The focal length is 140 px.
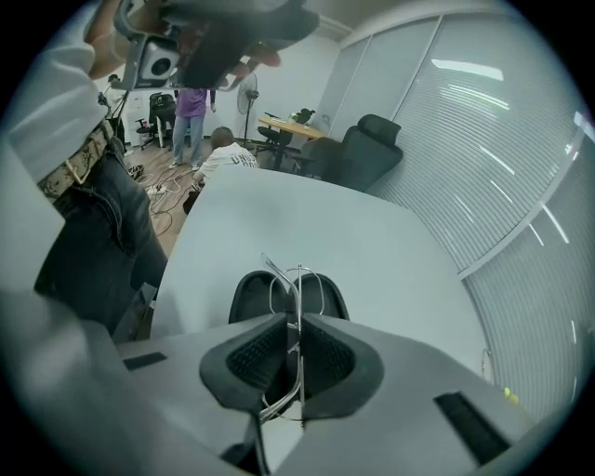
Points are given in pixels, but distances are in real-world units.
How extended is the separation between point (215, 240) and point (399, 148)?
1.126 meters

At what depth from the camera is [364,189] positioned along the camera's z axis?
93.2cm

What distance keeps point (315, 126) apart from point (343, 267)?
2788 millimetres

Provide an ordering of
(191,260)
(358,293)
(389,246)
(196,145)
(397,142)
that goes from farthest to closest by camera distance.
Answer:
1. (196,145)
2. (397,142)
3. (389,246)
4. (358,293)
5. (191,260)

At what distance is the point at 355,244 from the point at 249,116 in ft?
10.476

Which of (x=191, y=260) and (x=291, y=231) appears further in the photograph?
(x=291, y=231)

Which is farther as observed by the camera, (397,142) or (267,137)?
(267,137)

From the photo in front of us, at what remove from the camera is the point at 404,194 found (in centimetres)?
76.4

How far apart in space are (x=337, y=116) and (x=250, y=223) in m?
2.074

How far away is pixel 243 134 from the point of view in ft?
7.790

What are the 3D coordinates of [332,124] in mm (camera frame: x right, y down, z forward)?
(469, -1597, 1574)

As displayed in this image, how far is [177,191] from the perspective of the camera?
46.32 inches

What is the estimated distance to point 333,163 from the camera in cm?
109.4

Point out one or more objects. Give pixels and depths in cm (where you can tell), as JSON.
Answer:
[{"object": "pale bench", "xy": [307, 224], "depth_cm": 30.8}, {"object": "black glasses case", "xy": [252, 293]}]

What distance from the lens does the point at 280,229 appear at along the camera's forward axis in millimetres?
275

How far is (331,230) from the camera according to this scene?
0.321m

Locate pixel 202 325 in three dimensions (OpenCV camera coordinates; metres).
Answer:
(-0.118, 0.105, 0.137)

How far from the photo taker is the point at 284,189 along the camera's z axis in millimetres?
373
